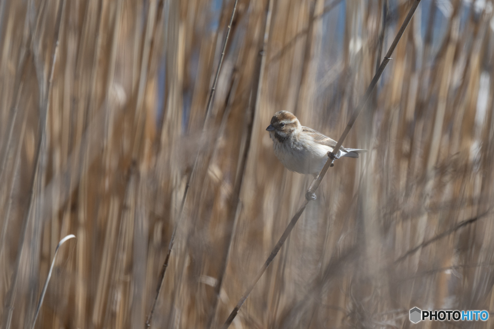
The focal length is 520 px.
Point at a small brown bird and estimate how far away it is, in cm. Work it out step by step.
Pixel: (302, 144)
Opposite edges: (266, 128), (356, 157)
Size in the image = √((356 - 266)² + (157 - 128)²) = 95 px
Real size ≈ 12.9 cm
Depth = focal length × real size / size in the image = 520 × 12.9 / 95 = 70.6 cm
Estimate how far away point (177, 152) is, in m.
0.65
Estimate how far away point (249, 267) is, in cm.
70.1
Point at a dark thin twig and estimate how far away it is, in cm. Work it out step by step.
Pixel: (441, 235)
Opposite edges: (394, 260), (488, 211)
Size in the image = √((488 - 394)² + (260 - 211)²) = 106 px
Real size ≈ 12.2 cm
Depth = focal length × real size / size in the image = 520 × 12.2 / 106 = 59.8 cm
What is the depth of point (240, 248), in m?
0.72
